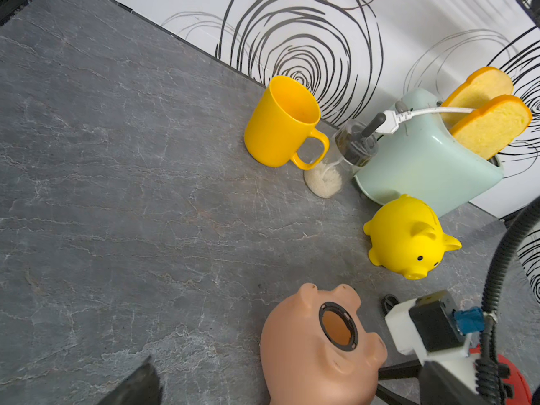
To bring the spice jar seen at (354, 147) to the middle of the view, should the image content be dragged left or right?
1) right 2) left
2
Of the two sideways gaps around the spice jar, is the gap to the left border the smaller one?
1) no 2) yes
1
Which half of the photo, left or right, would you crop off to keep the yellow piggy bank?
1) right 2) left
2
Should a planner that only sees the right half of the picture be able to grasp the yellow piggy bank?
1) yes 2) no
1
